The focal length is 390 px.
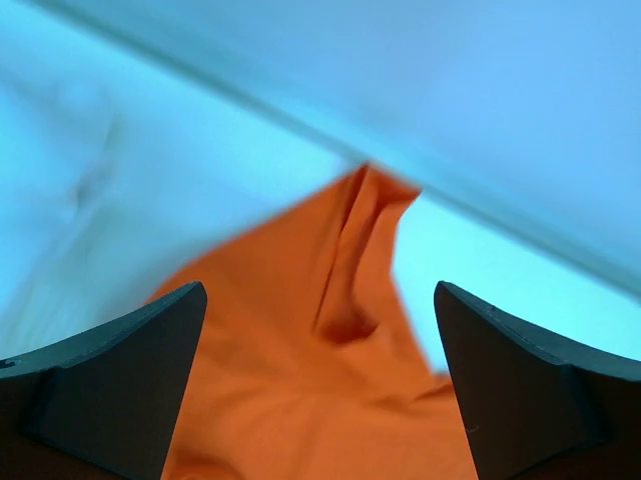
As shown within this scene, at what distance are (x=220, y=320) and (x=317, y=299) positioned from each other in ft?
0.204

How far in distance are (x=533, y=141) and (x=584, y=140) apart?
0.095ft

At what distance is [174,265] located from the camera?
0.236 m

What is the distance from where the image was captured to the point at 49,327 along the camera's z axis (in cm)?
20.9

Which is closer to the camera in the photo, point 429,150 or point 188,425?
point 188,425

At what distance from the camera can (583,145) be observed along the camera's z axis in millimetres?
246

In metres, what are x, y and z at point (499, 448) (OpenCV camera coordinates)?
(0.046, 0.049, 0.098)

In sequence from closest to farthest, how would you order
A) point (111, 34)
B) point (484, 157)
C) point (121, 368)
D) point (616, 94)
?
point (121, 368), point (616, 94), point (111, 34), point (484, 157)

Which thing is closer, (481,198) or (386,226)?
(386,226)

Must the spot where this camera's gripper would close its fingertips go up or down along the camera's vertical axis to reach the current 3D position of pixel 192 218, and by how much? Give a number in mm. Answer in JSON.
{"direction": "up", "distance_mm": 36}

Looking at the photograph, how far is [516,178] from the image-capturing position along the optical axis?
1.012ft

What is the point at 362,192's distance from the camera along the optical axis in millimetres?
276

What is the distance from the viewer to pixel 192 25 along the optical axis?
25.6cm

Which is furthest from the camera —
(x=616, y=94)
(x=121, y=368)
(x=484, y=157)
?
(x=484, y=157)

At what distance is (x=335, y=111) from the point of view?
11.36 inches

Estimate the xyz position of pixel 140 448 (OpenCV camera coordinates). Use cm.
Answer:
(-4.3, 5.0, 10.2)

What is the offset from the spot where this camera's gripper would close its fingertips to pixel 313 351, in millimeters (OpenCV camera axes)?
(3, 47, 106)

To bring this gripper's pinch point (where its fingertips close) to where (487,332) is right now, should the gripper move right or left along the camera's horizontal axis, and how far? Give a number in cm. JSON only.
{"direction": "right", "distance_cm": 4.8}

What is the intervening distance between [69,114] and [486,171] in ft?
0.922

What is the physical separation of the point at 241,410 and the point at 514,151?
24.7 cm

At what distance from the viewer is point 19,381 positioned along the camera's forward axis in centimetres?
6.3

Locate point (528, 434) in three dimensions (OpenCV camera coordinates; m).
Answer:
(0.046, 0.039, 0.084)

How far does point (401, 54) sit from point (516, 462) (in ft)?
0.680

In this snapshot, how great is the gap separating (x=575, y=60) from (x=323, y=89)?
14.9 centimetres

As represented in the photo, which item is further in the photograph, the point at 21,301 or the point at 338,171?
the point at 338,171

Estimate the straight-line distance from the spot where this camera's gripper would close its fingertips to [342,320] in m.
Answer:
0.121

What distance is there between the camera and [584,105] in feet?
0.700
